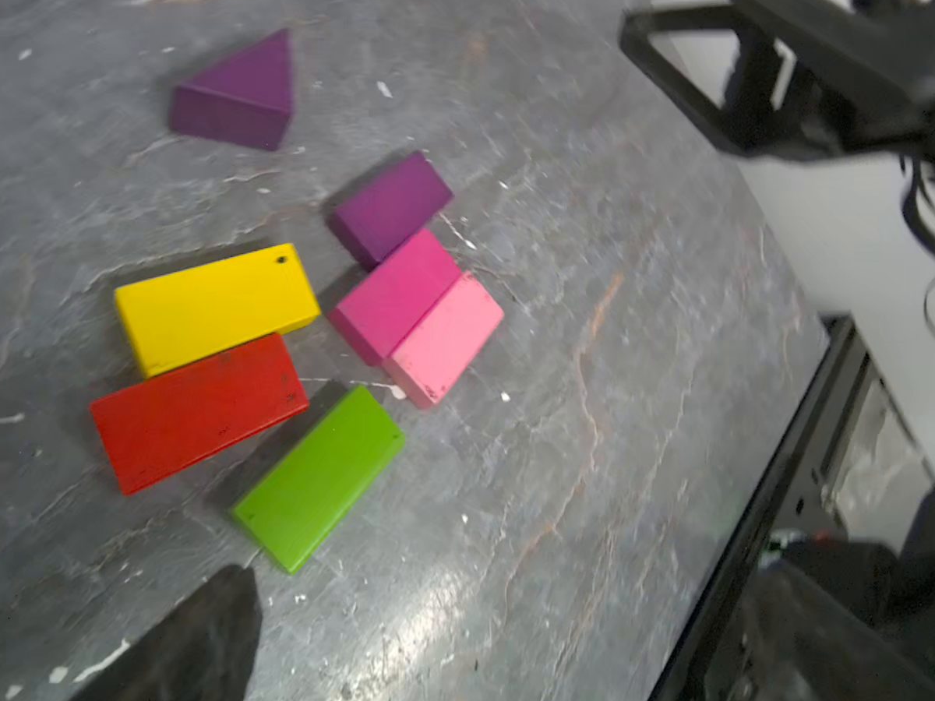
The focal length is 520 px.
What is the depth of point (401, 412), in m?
0.23
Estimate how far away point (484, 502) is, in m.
0.24
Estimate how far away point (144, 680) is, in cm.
6.7
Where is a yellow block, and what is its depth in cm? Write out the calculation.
Pixel: (195, 311)
Edge pixels: (204, 265), (230, 346)
Apparent span = sqrt((230 - 204)**2 + (346 - 265)**2) = 85 px
Real span ~ 3.0 cm
Distance from the camera = focal length * real span / apparent span = 520 * 3.0 / 85 = 18.4 cm
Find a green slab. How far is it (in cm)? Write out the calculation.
Pixel: (305, 496)
Edge pixels: (295, 448), (351, 505)
Apparent span = sqrt((351 - 295)**2 + (505 - 448)**2) = 80 px
Real span ~ 2.9 cm
Distance from the camera = focal length * real span / apparent span = 520 * 2.9 / 80 = 18.9 cm
